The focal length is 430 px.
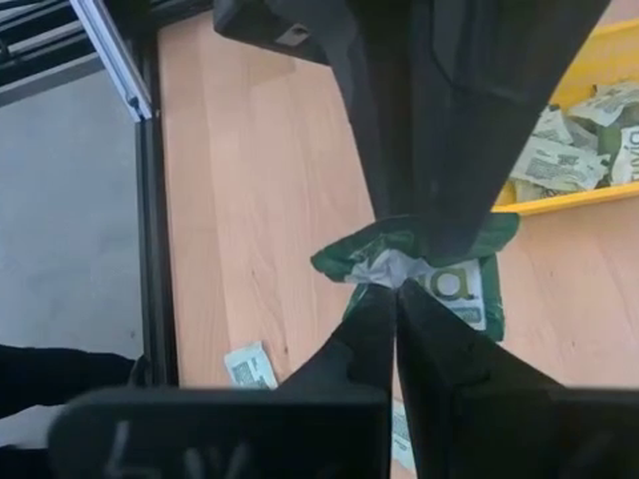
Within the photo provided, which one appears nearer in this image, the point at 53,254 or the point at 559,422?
the point at 559,422

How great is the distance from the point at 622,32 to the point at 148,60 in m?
0.420

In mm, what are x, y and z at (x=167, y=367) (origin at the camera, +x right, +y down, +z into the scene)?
(-122, 103, 351)

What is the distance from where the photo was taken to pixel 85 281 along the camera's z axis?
3.871 ft

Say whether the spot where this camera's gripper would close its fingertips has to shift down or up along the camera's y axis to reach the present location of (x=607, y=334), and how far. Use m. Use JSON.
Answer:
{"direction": "down", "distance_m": 0.045}

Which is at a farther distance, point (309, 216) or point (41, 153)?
point (41, 153)

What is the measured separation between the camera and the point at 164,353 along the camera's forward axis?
0.355 meters

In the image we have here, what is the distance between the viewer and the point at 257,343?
0.338m

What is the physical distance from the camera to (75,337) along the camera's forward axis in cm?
114.3

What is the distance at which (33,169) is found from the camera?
1.348 m

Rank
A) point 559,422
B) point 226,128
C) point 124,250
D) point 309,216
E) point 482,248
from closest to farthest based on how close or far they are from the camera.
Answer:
point 559,422
point 482,248
point 309,216
point 226,128
point 124,250

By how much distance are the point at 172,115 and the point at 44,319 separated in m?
1.015

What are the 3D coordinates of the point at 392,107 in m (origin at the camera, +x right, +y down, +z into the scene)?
(0.017, -0.031, 0.099)

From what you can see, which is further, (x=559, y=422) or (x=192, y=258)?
(x=192, y=258)

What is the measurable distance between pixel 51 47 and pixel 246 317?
1.245 ft

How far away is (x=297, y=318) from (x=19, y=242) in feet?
4.177

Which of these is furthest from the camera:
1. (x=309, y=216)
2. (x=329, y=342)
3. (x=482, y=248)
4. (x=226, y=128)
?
(x=226, y=128)

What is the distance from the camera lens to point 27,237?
1282 mm

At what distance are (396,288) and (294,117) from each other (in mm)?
311

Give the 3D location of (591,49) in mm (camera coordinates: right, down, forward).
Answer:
(185, -129, 278)

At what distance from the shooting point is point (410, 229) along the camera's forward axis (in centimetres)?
10.3

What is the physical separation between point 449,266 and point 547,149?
0.762ft

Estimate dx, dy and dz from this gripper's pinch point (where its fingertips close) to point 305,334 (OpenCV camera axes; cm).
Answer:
(-2.7, 5.5, 22.2)

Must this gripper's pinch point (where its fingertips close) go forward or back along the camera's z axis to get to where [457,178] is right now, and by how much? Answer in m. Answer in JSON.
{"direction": "back", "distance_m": 0.019}

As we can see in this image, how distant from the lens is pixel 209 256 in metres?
0.374

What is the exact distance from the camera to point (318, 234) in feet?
1.148

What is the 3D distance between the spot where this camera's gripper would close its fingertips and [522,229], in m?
0.237
